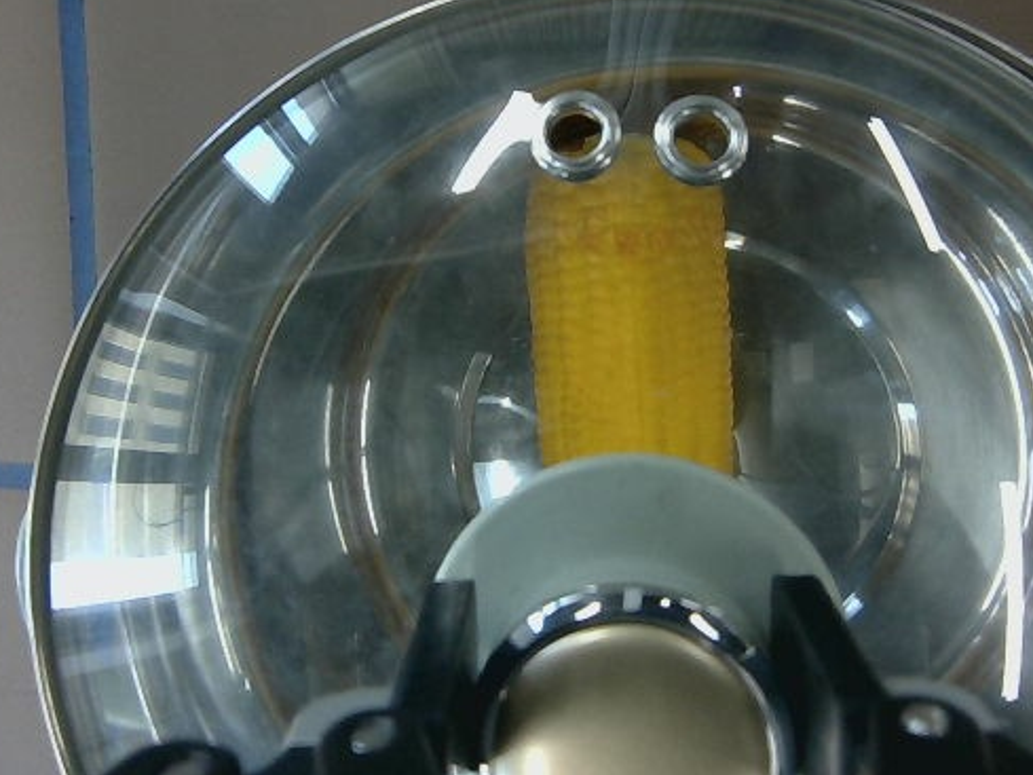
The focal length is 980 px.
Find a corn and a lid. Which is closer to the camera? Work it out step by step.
Corn: pixel (624, 248), depth ≈ 22.6 cm
Lid: pixel (746, 218), depth ≈ 26.7 cm
Depths: 22.6 < 26.7
Closer: corn
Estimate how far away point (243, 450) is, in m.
0.227
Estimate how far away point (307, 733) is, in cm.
11.4
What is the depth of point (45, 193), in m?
0.355
